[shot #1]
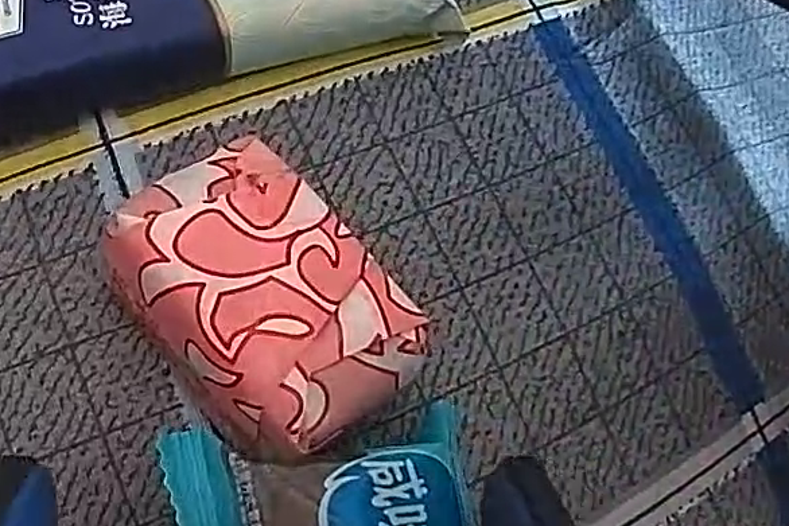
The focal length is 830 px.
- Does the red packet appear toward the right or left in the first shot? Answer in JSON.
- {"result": "left"}
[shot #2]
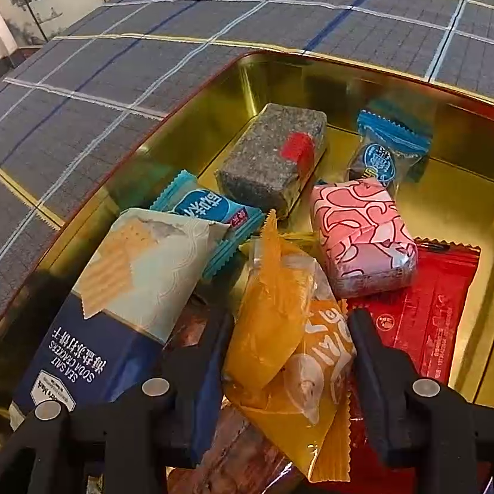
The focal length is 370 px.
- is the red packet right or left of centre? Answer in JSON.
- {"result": "right"}
